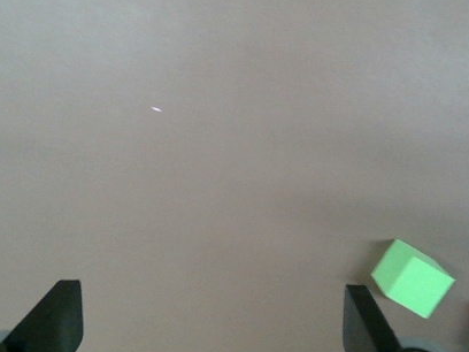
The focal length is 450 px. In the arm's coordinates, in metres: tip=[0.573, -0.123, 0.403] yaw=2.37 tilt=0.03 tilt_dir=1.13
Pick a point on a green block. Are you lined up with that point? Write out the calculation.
Green block: at (407, 276)
Where the gripper would land: (230, 149)
Gap right in the image ≈ 0.211 m
Gap up in the image ≈ -0.151 m
Image right, in the arm's axes = (cos(yaw), sin(yaw)) = (cos(2.37), sin(2.37)) = (-0.717, 0.697)
Image up, in the arm's axes = (-sin(yaw), cos(yaw)) = (-0.697, -0.717)
Move = gap right · image right + gap up · image up = 0.211 · (-0.717, 0.697) + (-0.151) · (-0.697, -0.717) = (-0.046, 0.255) m
New position = tip + move = (0.573, -0.123) + (-0.046, 0.255) = (0.527, 0.132) m
Length of the move = √((-0.046)² + 0.255²) = 0.259 m
Lined up (within 0.02 m)? 0.259 ≥ 0.02, so no
